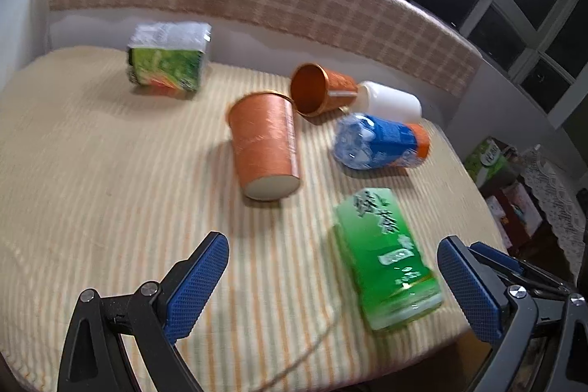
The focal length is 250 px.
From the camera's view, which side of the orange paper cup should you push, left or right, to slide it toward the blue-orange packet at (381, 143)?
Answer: Left.
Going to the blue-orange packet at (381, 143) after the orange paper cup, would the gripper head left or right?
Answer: Right.
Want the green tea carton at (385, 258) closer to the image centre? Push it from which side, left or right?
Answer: Right.
